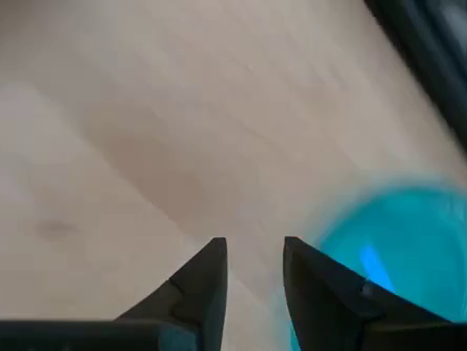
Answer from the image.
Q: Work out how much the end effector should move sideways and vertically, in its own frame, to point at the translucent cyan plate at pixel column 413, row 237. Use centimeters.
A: right: 11.7 centimeters / down: 5.2 centimeters
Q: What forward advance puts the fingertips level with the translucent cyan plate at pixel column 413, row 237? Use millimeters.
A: 105 millimeters
